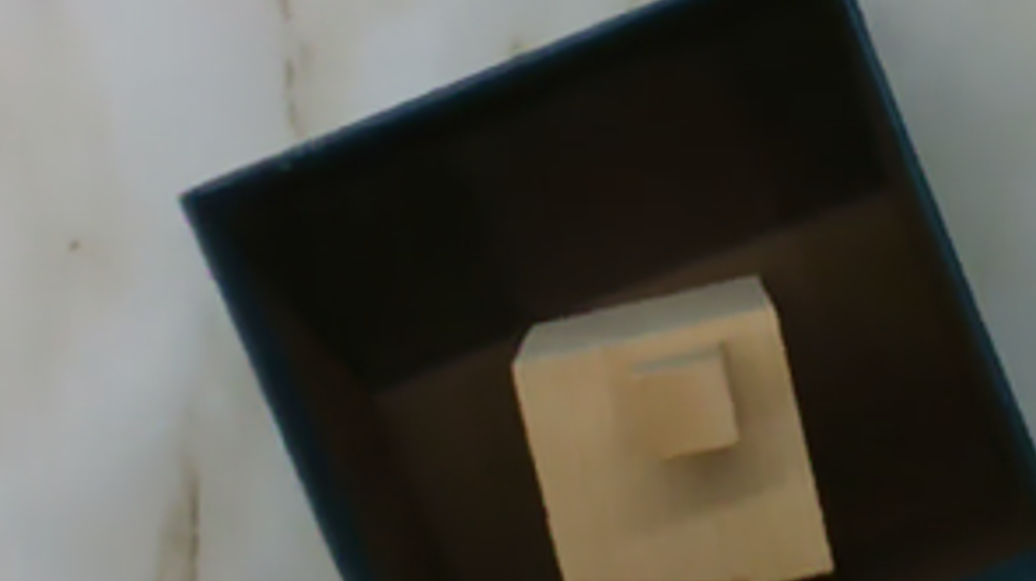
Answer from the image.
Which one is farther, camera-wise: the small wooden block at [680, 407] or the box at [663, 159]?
The box is deeper.
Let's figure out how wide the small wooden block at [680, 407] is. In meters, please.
About 0.022 m, judging by the image.
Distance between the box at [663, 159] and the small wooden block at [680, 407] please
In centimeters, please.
Roughly 9.1 cm in a straight line.
